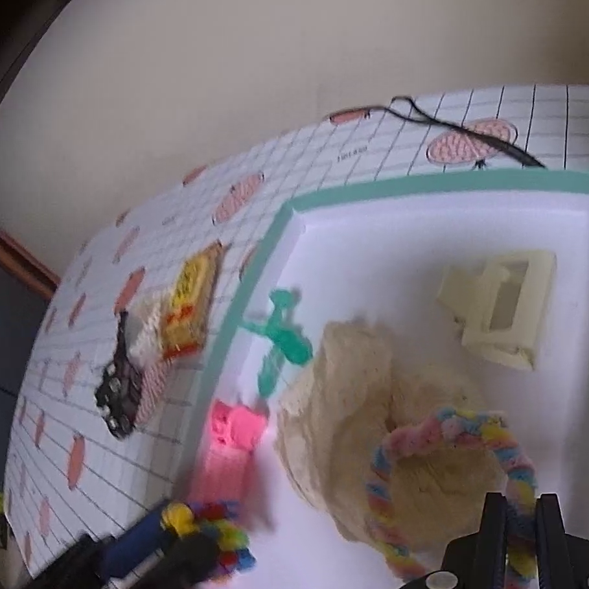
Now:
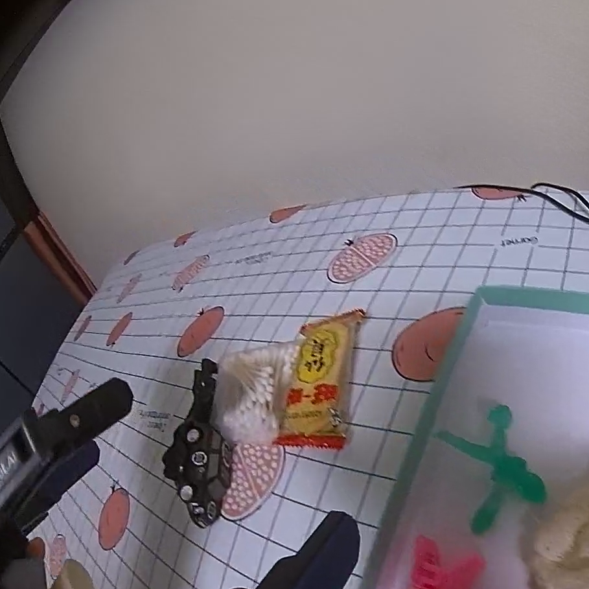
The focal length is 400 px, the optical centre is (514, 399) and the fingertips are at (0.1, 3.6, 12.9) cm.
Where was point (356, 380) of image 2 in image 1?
[215, 298]
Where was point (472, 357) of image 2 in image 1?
[283, 257]
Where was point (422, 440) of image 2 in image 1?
[229, 331]
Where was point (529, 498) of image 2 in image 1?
[297, 360]
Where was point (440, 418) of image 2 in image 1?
[247, 310]
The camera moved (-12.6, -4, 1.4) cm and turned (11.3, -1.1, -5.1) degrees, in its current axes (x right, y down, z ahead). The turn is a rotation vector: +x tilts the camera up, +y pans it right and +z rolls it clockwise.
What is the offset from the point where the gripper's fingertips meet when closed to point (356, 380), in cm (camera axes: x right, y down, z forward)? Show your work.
Same point in image 1: (215, 298)
Lens distortion: too large to triangulate
Depth ≈ 25.7 cm
Right of the camera ≈ -10.8 cm
Down from the camera ≈ -1.3 cm
From the fingertips = (right, down, depth) - fingertips = (-10.8, -1.3, 25.7) - (0.1, 3.6, 12.9) = (-10.9, -4.9, 12.8) cm
Between the fingers? no
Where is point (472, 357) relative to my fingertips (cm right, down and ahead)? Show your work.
Same point in image 1: (283, 257)
Lens distortion: too large to triangulate
Depth ≈ 24.2 cm
Right of the camera = (x - centre x) × depth / focal length = (472 - 514) × 24.2 / 400 = -2.5 cm
Down from the camera = (y - centre y) × depth / focal length = (357 - 399) × 24.2 / 400 = -2.5 cm
From the fingertips = (right, down, depth) - fingertips = (-2.5, -2.5, 24.2) - (0.1, 3.6, 12.9) = (-2.6, -6.1, 11.3) cm
Between the fingers? no
